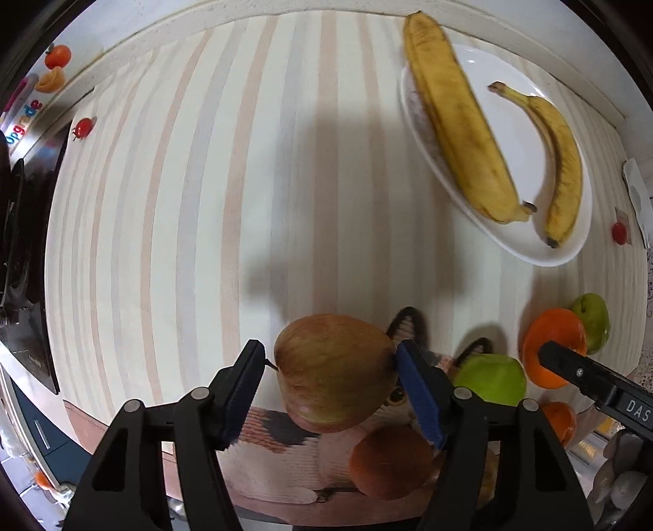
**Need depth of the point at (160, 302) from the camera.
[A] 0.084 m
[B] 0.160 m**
[B]

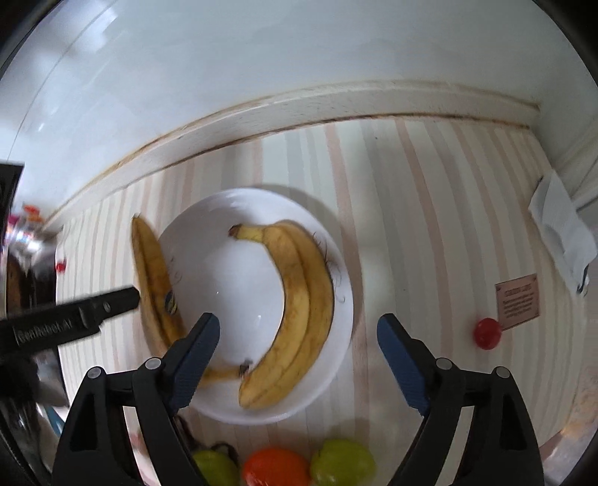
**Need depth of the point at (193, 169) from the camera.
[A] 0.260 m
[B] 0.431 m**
[A]

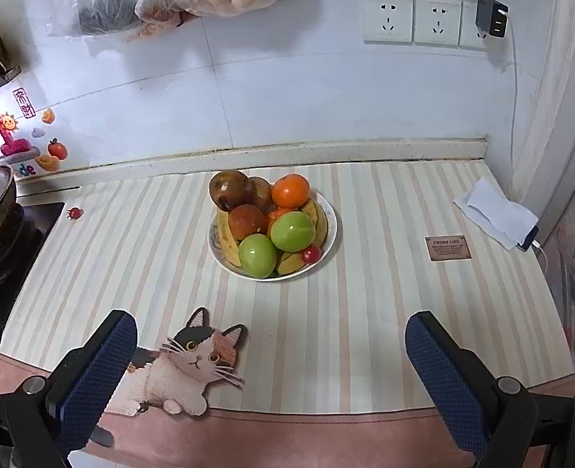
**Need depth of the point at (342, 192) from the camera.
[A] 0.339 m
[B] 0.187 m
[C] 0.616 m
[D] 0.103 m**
[C]

